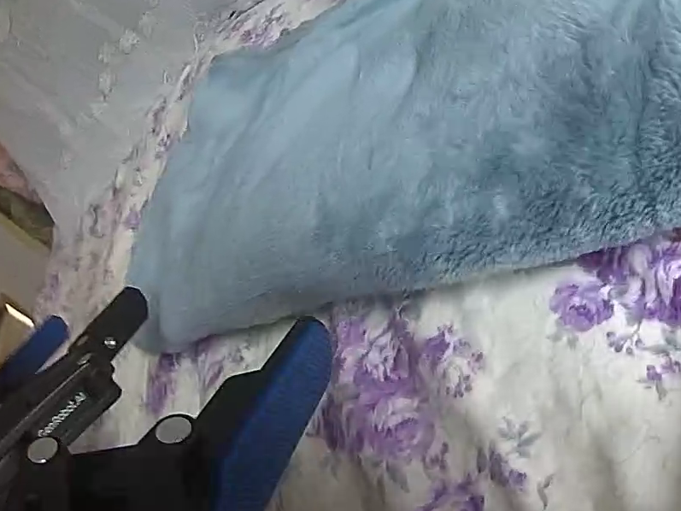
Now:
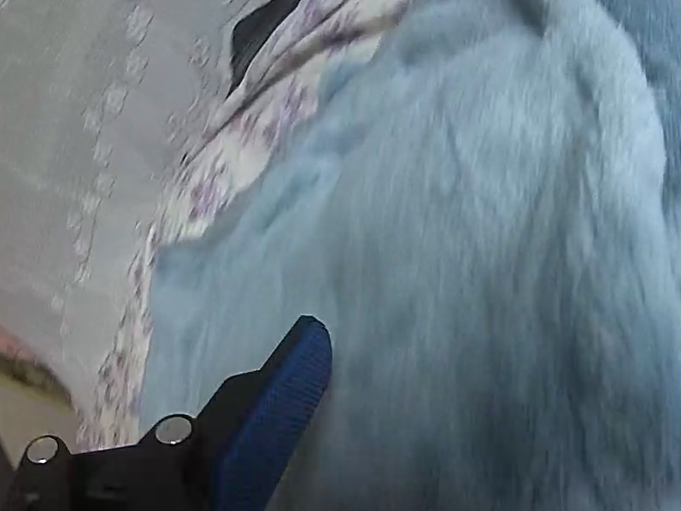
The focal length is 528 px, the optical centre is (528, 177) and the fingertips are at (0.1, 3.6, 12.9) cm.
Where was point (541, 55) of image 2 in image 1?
out of view
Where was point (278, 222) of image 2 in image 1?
[358, 20]
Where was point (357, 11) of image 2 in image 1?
out of view
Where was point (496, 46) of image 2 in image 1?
out of view
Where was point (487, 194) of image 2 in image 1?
out of view
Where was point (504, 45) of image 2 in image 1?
out of view
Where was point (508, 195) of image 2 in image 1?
out of view
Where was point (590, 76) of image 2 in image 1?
out of view
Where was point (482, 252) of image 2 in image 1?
[580, 9]
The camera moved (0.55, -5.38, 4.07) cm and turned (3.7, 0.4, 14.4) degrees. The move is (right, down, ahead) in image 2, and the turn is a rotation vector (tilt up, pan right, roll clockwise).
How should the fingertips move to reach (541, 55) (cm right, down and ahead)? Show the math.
Same point in image 1: out of view, so can't triangulate
Estimated depth ≈ 13.2 cm
Right of the camera = (x - centre x) · depth / focal length = (541 - 528) · 13.2 / 528 = 0.3 cm
Down from the camera = (y - centre y) · depth / focal length = (55 - 177) · 13.2 / 528 = -3.0 cm
Offset = (right, down, depth) - fingertips = (0.3, -3.0, 13.2) - (0.1, 3.6, 12.9) = (0.2, -6.6, 0.3) cm
Between the fingers? no
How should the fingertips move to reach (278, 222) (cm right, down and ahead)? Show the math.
Same point in image 1: (358, 20)
Lens distortion: too large to triangulate
Estimated depth ≈ 19.8 cm
Right of the camera ≈ -10.2 cm
Down from the camera ≈ 1.9 cm
Offset = (right, down, depth) - fingertips = (-10.2, 1.9, 19.8) - (0.1, 3.6, 12.9) = (-10.3, -1.7, 6.9) cm
Between the fingers? no
